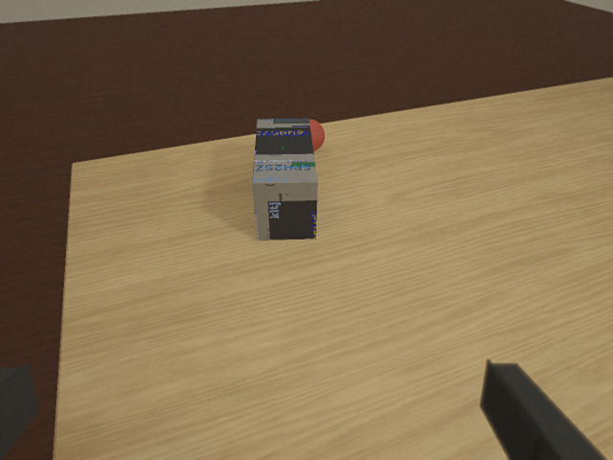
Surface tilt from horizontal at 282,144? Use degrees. 0
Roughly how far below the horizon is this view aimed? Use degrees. 38
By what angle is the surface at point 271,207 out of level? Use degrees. 90
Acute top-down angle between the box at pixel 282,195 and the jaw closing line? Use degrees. 88
